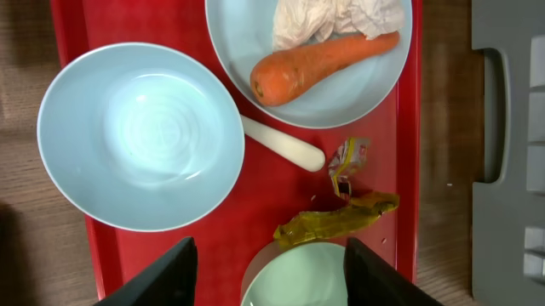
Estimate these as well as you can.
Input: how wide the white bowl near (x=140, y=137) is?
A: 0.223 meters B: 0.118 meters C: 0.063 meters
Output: B: 0.118 meters
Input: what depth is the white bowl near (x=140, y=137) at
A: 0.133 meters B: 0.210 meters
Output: B: 0.210 meters
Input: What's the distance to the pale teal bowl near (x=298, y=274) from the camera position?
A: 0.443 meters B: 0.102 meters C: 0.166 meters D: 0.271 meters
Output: D: 0.271 meters
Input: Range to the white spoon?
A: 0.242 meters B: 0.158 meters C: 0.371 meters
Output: A: 0.242 meters
